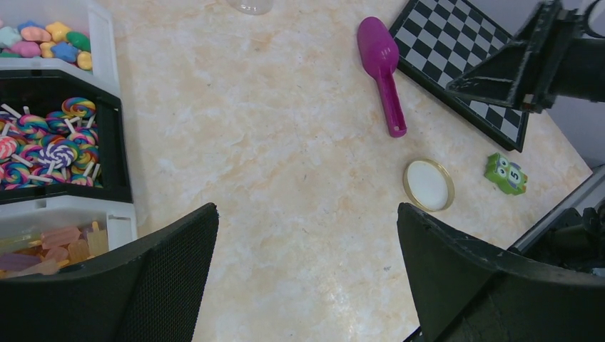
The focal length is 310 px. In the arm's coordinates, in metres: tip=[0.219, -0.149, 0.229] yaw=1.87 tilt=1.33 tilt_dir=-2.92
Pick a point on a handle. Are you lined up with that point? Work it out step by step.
Handle: at (392, 106)
Spot straight below the gripper: (245, 270)
Error right in the picture ~ 0.201 m
Error up in the picture ~ 0.253 m
Picture right, in the arm's axes = (cos(yaw), sin(yaw)) = (cos(1.87), sin(1.87)) = (-0.295, 0.956)
Picture up, in the arm's axes = (-sin(yaw), cos(yaw)) = (-0.956, -0.295)
Move = error right * picture right + error up * picture up = 0.201 * (-0.295, 0.956) + 0.253 * (-0.956, -0.295) = (-0.301, 0.118) m
Goal = tip + move = (0.219, -0.149) + (-0.301, 0.118) = (-0.082, -0.031) m
Length of the move = sqrt((-0.301)**2 + 0.118**2) = 0.323 m
Lined up (within 0.02 m)? 0.323 >= 0.02, so no
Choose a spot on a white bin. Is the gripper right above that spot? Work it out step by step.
White bin: at (83, 14)
Spot straight below the gripper: (245, 270)
Error right in the picture ~ -0.214 m
Error up in the picture ~ 0.260 m
Picture right, in the arm's axes = (cos(yaw), sin(yaw)) = (cos(1.87), sin(1.87)) = (-0.295, 0.956)
Picture up, in the arm's axes = (-sin(yaw), cos(yaw)) = (-0.956, -0.295)
Move = error right * picture right + error up * picture up = -0.214 * (-0.295, 0.956) + 0.260 * (-0.956, -0.295) = (-0.185, -0.281) m
Goal = tip + move = (0.219, -0.149) + (-0.185, -0.281) = (0.034, -0.430) m
Length of the move = sqrt((-0.185)**2 + (-0.281)**2) = 0.336 m
Lined up (within 0.02 m)? 0.336 >= 0.02, so no
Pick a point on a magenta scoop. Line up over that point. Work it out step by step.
Magenta scoop: at (379, 50)
Spot straight below the gripper: (245, 270)
Error right in the picture ~ 0.174 m
Error up in the picture ~ 0.342 m
Picture right, in the arm's axes = (cos(yaw), sin(yaw)) = (cos(1.87), sin(1.87)) = (-0.295, 0.956)
Picture up, in the arm's axes = (-sin(yaw), cos(yaw)) = (-0.956, -0.295)
Move = error right * picture right + error up * picture up = 0.174 * (-0.295, 0.956) + 0.342 * (-0.956, -0.295) = (-0.378, 0.065) m
Goal = tip + move = (0.219, -0.149) + (-0.378, 0.065) = (-0.159, -0.084) m
Length of the move = sqrt((-0.378)**2 + 0.065**2) = 0.384 m
Lined up already (within 0.02 m)? 0.384 >= 0.02, so no
